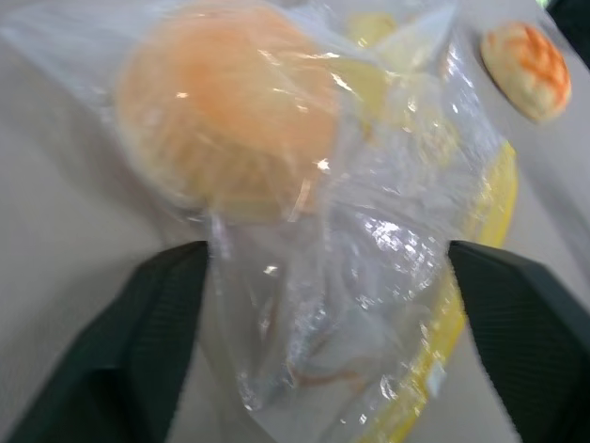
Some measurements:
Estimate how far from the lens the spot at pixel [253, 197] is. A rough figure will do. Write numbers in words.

nine centimetres

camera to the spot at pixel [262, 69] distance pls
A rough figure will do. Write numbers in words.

nine centimetres

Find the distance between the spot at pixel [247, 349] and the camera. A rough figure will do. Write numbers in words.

ten centimetres

